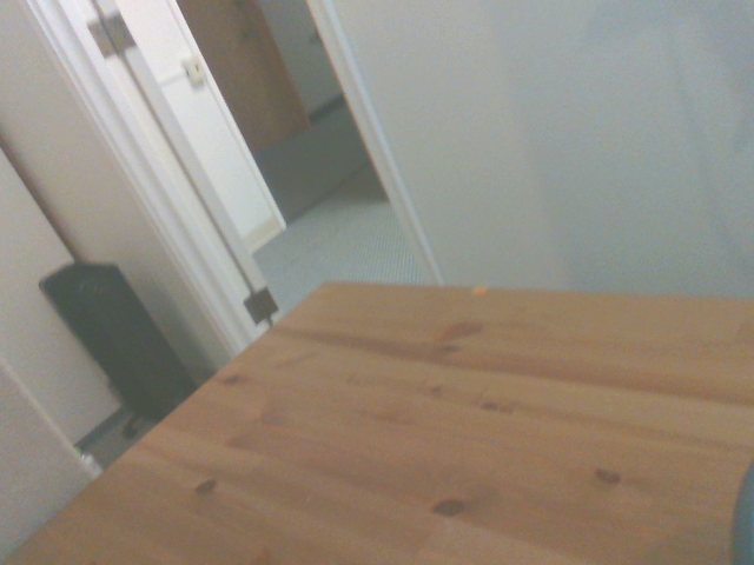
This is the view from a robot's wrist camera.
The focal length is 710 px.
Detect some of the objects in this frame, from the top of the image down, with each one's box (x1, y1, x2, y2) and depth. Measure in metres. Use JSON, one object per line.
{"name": "brown wooden door", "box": [178, 0, 310, 153], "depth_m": 6.020}
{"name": "white door", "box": [95, 0, 285, 253], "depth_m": 3.514}
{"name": "white door", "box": [0, 152, 120, 443], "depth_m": 2.483}

